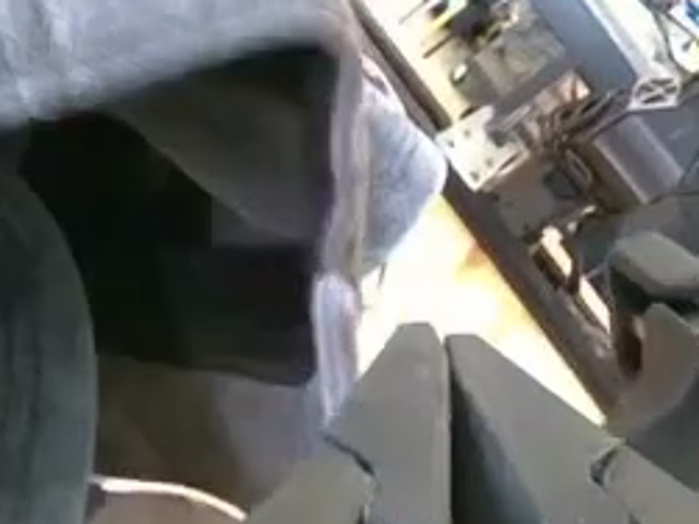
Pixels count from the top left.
| depth reading for the spot at (536,514) | 69 millimetres |
| Euclidean distance the spot at (505,324) to the spot at (466,305) | 47 millimetres |
| the spot at (474,288) to the spot at (661,207) dist | 140 millimetres |
| est. distance the spot at (580,188) to the spot at (536,514) | 615 millimetres |
| camera depth of the spot at (516,294) | 676 millimetres |
| the spot at (580,188) depth from viewpoint | 659 millimetres |
| the spot at (505,324) camera range | 628 millimetres |
| the spot at (466,305) depth estimate | 597 millimetres |
